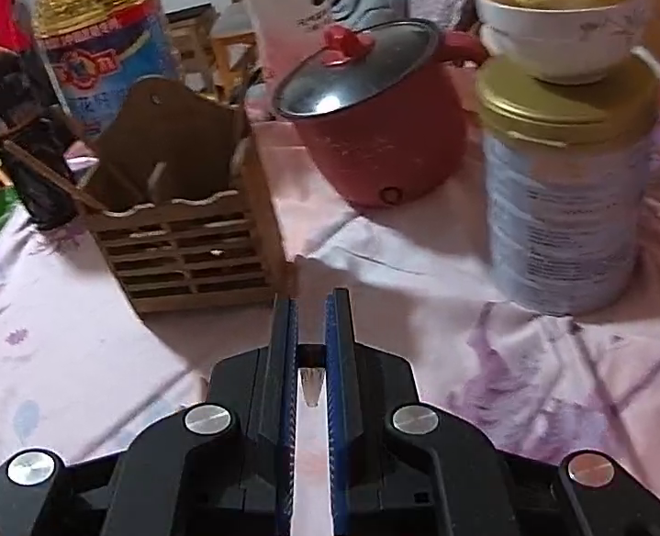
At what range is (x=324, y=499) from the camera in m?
0.344

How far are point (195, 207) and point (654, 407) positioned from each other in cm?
35.7

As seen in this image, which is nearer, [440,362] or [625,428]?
[625,428]

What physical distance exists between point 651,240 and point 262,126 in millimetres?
460

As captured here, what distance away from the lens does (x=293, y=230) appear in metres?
0.552

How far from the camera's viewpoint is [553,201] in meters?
0.345

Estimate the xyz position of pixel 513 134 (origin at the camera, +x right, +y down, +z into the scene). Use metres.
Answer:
(0.114, -0.079, 0.328)

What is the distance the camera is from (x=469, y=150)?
1.807ft

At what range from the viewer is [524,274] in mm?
405

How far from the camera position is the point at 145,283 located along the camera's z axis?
0.471m

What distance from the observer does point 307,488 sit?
1.157ft

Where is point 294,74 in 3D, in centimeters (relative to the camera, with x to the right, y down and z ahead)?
(-3.6, -19.4, 54.4)

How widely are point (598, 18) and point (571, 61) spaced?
0.035 metres

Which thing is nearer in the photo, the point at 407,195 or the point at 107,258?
the point at 107,258

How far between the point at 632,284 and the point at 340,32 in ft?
1.084

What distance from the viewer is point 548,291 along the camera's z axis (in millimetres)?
400

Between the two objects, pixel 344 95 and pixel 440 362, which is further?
pixel 344 95
